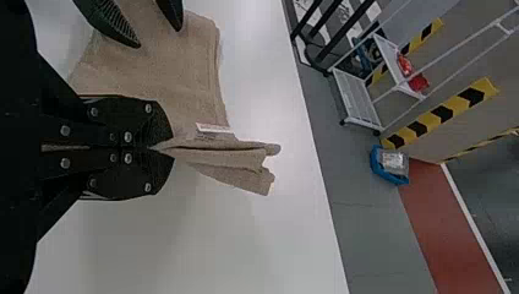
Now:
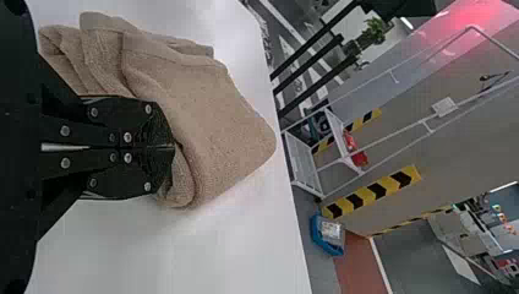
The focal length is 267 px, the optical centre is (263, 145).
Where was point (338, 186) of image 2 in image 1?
[397, 116]
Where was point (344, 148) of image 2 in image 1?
[399, 75]
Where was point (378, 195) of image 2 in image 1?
[444, 118]
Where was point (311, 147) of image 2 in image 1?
[364, 79]
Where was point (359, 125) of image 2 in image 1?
[417, 44]
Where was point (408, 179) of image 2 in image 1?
[480, 95]
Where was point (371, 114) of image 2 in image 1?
[431, 27]
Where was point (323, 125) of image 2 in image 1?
[376, 53]
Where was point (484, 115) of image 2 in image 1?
out of view
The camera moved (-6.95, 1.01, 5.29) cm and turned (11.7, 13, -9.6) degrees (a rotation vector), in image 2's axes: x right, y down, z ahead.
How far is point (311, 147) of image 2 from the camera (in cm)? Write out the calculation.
Same point in image 1: (364, 79)
Lens distortion: small
Without the rotation = (364, 79) rotated by (-11.7, -13, 9.6) degrees = (302, 148)
Shift in x = 302 - 311 = -9 px, too small to triangulate
Depth by eye ≈ 258.9 cm
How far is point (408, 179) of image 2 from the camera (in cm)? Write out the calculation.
Same point in image 1: (480, 95)
Lens distortion: small
Without the rotation = (480, 95) rotated by (-11.7, -13, 9.6) degrees = (394, 180)
Shift in x = 394 - 408 = -14 px
Pixels from centre = 394 - 263 = 131 px
Depth = (focal length × move right - pixels from centre × move ahead) / shift = (267 × (-6.95) - 131 × 5.29) / (-14) = (-1855.65 - 692.99) / (-14) = -2548.64 / (-14) = 182.0 cm
